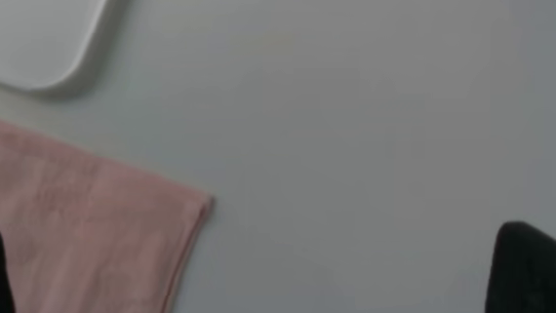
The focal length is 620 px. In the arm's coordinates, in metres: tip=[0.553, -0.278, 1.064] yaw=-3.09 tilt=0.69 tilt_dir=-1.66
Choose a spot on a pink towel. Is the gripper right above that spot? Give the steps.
Pink towel: at (98, 231)
Going straight down, the gripper lands at: (160, 260)
Error right in the image ≈ -0.043 m
Error up in the image ≈ 0.019 m
Image right, in the arm's axes = (cos(yaw), sin(yaw)) = (cos(-3.09), sin(-3.09)) = (-0.999, -0.052)
Image up, in the arm's axes = (-sin(yaw), cos(yaw)) = (0.052, -0.999)
Move = error right * image right + error up * image up = -0.043 * (-0.999, -0.052) + 0.019 * (0.052, -0.999) = (0.044, -0.017) m
Goal = tip + move = (0.553, -0.278) + (0.044, -0.017) = (0.597, -0.295) m
Length of the move = sqrt(0.044^2 + (-0.017)^2) = 0.047 m
Lined up (within 0.02 m)? 0.047 >= 0.02, so no
